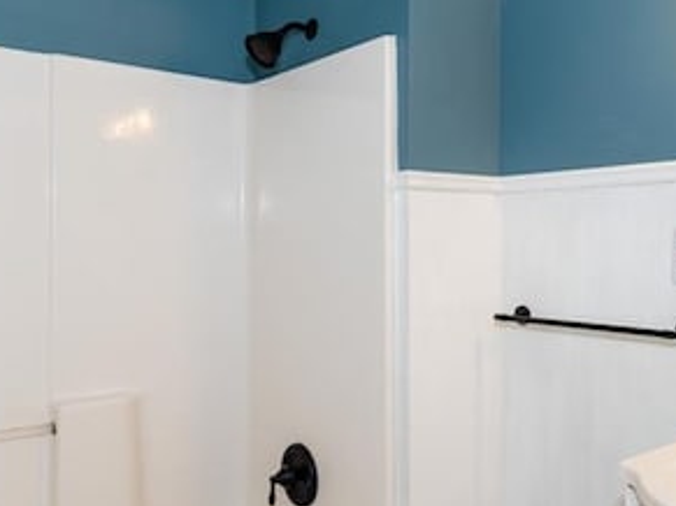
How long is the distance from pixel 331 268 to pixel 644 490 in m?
0.95

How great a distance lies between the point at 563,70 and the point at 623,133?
238mm

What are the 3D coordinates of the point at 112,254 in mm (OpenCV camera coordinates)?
(-598, 5, 1990)

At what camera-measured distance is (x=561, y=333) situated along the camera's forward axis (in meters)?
1.71

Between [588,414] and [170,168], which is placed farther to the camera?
[170,168]

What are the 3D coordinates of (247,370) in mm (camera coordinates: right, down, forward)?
(-269, 355, 2211)

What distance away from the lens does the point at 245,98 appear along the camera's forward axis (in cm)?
222

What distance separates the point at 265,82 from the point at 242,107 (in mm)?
117

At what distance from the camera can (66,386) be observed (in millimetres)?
1911

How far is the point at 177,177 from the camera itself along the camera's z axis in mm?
2104

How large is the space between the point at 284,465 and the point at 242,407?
29 centimetres

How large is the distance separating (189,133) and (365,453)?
1.03 metres

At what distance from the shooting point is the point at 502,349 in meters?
1.84

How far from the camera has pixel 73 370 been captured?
1922 mm

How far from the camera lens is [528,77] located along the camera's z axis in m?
1.82

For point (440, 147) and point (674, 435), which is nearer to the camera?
point (674, 435)

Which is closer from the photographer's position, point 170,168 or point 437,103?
point 437,103

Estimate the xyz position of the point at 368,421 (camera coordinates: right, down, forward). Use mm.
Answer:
(75, 403, 1733)

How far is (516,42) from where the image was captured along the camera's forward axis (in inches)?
72.7

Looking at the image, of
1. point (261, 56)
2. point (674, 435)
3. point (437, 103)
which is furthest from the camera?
point (261, 56)

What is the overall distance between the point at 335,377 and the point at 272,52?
93cm

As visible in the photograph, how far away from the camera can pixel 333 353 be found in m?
1.85

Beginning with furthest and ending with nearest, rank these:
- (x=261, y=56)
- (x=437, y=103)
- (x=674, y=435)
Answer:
(x=261, y=56) > (x=437, y=103) > (x=674, y=435)
